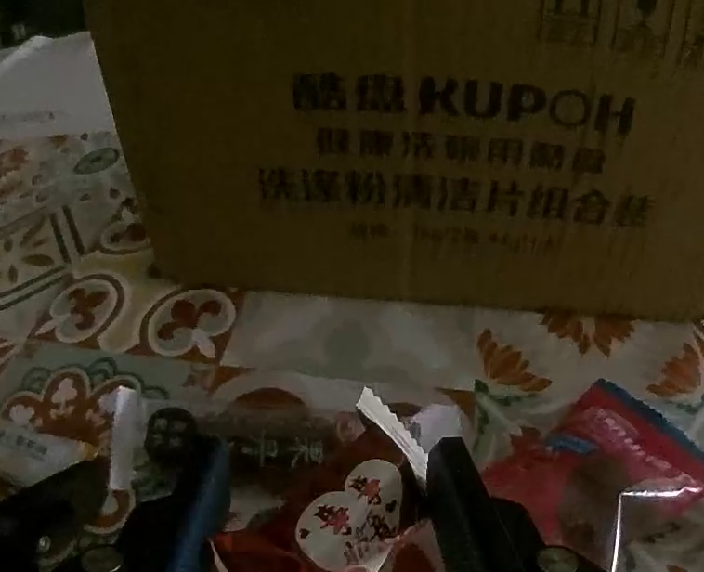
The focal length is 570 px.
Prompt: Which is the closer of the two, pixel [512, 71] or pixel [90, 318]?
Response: Pixel [512, 71] is nearer.

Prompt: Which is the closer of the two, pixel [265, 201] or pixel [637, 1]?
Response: Pixel [637, 1] is nearer.

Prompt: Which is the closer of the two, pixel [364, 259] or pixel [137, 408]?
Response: Pixel [137, 408] is nearer.

